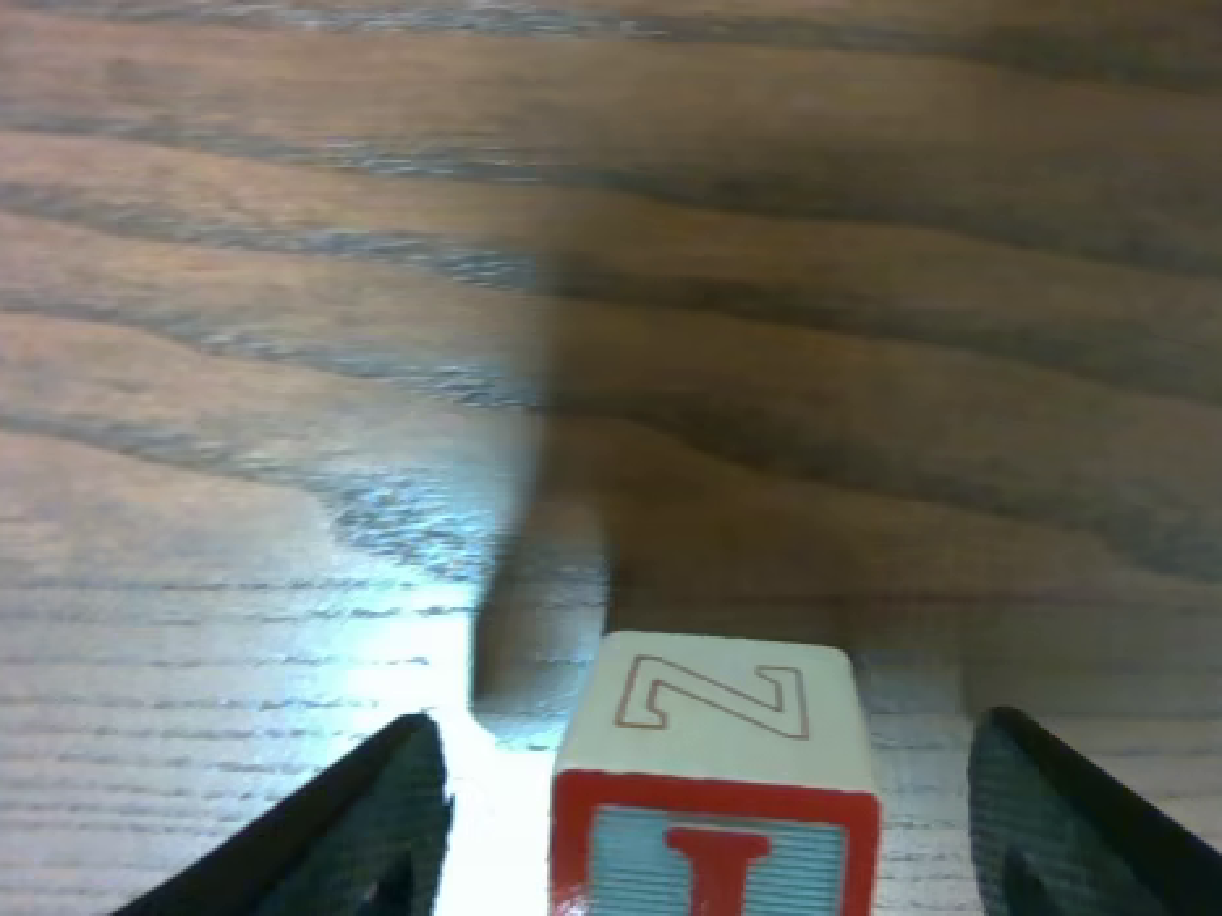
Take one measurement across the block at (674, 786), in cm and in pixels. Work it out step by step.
Actual size ≈ 2.8 cm
Edge pixels: (553, 786), (875, 786)
Size in pixels = 875 − 553 = 322 px
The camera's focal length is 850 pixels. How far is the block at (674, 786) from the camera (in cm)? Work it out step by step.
Distance from the camera = focal length × actual size / size in pixels = 850 × 2.8 / 322 = 7.4 cm
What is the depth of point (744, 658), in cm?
9.4
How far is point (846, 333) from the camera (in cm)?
9.5
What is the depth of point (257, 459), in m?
0.102
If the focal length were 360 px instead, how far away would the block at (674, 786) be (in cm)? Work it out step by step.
Distance from the camera = focal length × actual size / size in pixels = 360 × 2.8 / 322 = 3.1 cm
